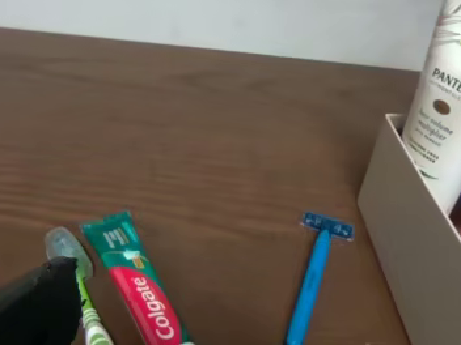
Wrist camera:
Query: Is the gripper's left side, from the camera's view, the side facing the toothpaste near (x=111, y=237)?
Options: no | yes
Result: yes
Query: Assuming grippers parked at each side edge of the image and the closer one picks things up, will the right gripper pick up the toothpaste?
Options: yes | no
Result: no
